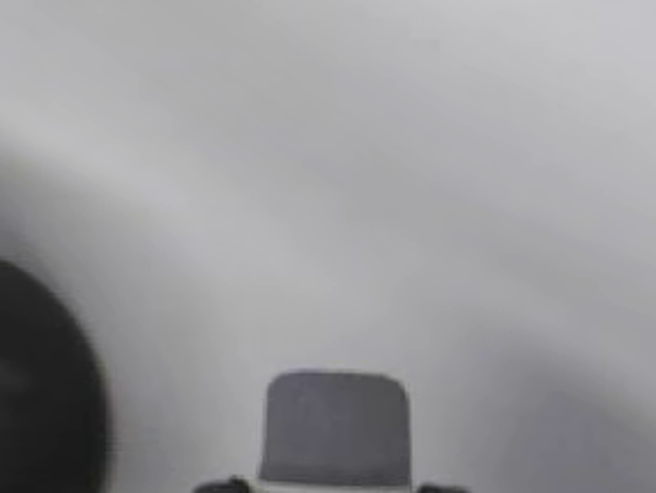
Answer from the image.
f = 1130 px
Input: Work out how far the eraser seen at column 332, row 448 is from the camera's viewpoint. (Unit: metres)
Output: 0.111 m
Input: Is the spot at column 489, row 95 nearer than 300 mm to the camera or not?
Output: yes
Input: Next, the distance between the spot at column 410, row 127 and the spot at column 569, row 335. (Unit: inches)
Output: 2.1 in
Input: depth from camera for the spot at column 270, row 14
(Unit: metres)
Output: 0.247 m
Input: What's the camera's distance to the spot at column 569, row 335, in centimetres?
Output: 22.8 cm
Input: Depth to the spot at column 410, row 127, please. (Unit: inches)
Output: 9.4 in
